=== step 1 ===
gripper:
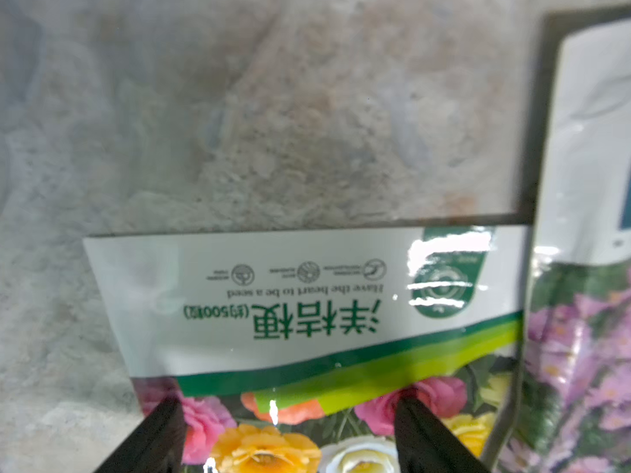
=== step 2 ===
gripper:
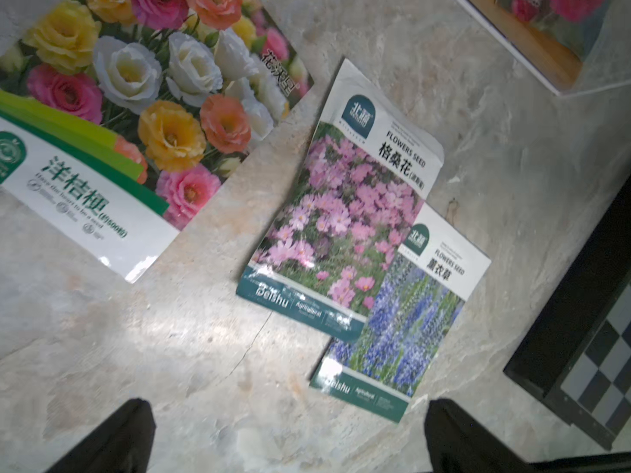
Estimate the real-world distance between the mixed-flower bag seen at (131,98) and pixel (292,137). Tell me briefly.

Roughly 3.9 inches.

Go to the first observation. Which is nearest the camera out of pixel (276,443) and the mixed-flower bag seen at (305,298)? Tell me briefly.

The mixed-flower bag seen at (305,298), I think.

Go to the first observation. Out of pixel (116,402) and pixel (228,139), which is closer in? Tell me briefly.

Pixel (228,139).

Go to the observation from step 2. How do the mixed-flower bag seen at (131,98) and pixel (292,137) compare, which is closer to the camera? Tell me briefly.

Going with the mixed-flower bag seen at (131,98).

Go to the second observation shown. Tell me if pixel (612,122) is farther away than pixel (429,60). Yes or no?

yes

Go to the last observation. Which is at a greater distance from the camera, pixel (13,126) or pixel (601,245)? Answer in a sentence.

I think pixel (601,245).

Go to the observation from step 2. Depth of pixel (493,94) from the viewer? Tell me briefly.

10.3 inches.

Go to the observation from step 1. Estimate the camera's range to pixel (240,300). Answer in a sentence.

The camera is 2.9 inches from pixel (240,300).

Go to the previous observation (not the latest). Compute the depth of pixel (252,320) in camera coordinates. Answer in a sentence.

I'd estimate 3.0 inches.

